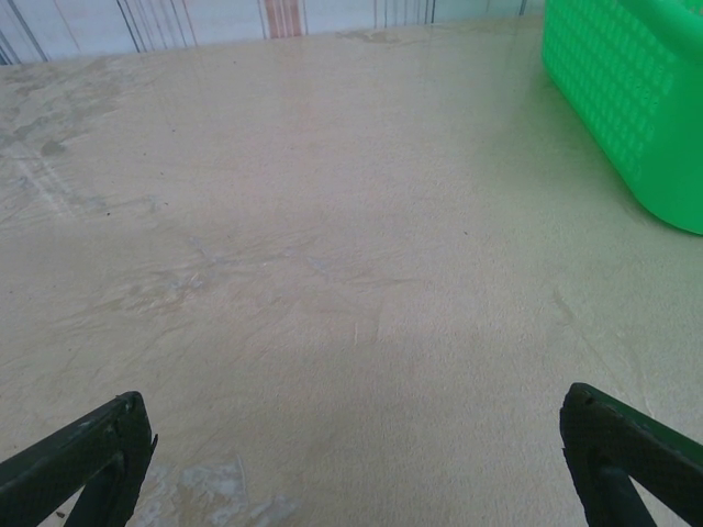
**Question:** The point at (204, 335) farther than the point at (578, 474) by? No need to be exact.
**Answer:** It's 0.10 m farther away.

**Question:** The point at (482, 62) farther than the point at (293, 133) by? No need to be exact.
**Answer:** It's 0.05 m farther away.

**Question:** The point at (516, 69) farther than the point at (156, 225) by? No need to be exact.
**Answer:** It's 0.09 m farther away.

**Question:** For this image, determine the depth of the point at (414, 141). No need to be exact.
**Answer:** Somewhere near 0.27 m.

